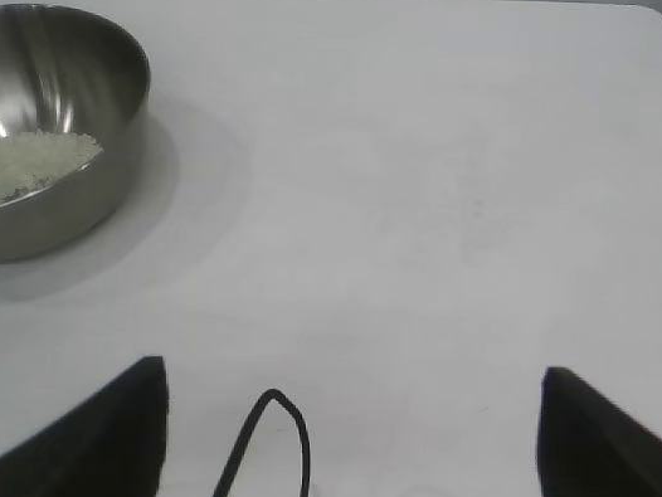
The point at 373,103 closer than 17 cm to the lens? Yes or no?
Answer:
no
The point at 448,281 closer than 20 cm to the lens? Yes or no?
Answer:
no
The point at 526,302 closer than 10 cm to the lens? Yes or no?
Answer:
no
